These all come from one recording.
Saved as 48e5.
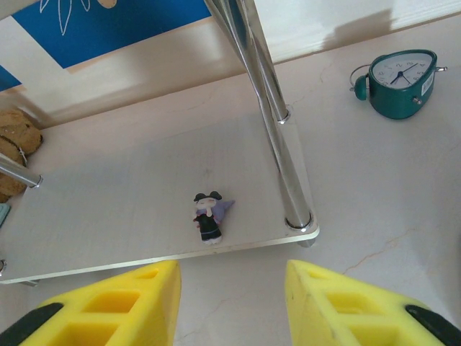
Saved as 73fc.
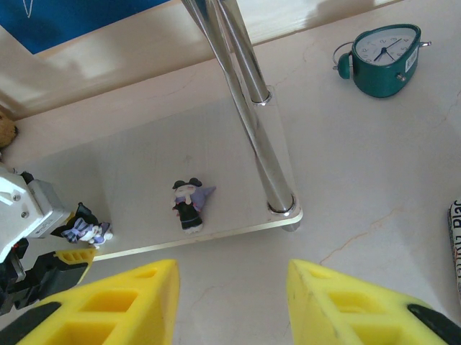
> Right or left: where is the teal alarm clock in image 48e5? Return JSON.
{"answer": "right"}
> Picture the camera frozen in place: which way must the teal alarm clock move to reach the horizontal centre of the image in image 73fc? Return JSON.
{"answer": "left"}
